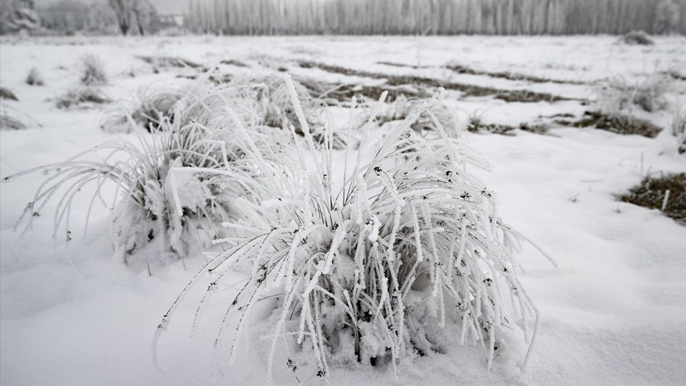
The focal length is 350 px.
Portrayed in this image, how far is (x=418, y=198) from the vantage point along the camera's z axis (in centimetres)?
104

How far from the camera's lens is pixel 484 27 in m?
41.6

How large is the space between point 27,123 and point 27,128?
12.1 inches

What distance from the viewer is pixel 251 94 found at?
7.29ft

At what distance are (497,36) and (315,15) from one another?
1151 inches

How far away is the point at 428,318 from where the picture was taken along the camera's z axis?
1118 mm

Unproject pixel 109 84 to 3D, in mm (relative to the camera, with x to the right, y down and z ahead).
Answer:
(-3979, -1841, 5941)

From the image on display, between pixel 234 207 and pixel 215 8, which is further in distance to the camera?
pixel 215 8

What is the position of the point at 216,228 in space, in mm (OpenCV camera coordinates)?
(-585, 163, 1616)

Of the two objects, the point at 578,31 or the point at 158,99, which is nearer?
the point at 158,99

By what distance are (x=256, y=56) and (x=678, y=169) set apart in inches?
393

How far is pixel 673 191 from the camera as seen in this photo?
2285 mm

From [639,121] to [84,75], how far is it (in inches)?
325

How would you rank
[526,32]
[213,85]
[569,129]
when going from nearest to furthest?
1. [213,85]
2. [569,129]
3. [526,32]

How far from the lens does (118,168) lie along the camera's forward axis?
1547 mm

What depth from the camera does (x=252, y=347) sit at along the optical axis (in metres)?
1.09

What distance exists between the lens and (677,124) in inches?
122

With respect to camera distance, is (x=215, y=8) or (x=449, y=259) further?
(x=215, y=8)

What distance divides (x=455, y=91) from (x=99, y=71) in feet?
20.5

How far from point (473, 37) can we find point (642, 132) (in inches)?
1025

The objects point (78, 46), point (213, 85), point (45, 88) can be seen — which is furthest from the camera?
point (78, 46)

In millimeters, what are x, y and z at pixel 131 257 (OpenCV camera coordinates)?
(-938, 284, 1547)

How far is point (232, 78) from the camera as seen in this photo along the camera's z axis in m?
4.70
